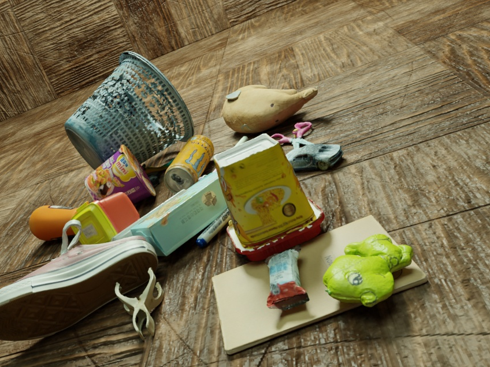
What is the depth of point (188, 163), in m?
0.956
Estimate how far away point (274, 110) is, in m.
1.022
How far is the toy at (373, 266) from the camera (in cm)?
52.0
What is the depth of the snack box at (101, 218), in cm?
86.0
